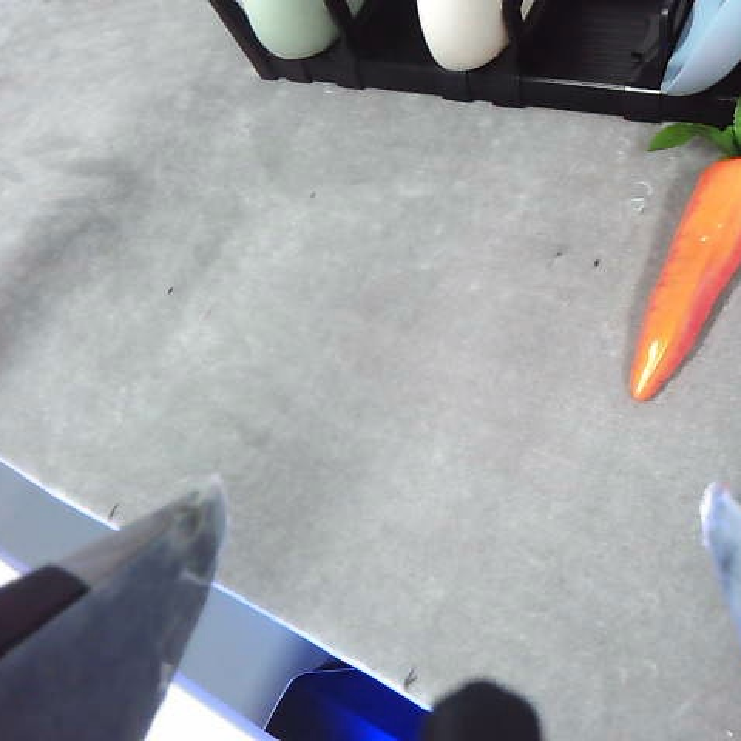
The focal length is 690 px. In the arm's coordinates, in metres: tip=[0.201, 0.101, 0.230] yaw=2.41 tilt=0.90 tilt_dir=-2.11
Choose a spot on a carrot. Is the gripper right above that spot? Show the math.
Carrot: at (704, 278)
Going straight down, the gripper lands at: (579, 653)
Gap right in the picture ≈ 0.079 m
Gap up in the picture ≈ 0.172 m
Picture right, in the arm's axes = (cos(yaw), sin(yaw)) = (cos(2.41), sin(2.41)) = (-0.744, 0.668)
Picture up, in the arm's axes = (-sin(yaw), cos(yaw)) = (-0.668, -0.744)
Move = gap right · picture right + gap up · picture up = 0.079 · (-0.744, 0.668) + 0.172 · (-0.668, -0.744) = (-0.174, -0.075) m
Goal = tip + move = (0.201, 0.101) + (-0.174, -0.075) = (0.027, 0.026) m
Length of the move = √((-0.174)² + (-0.075)²) = 0.189 m
Lined up (within 0.02 m)? 0.189 ≥ 0.02, so no
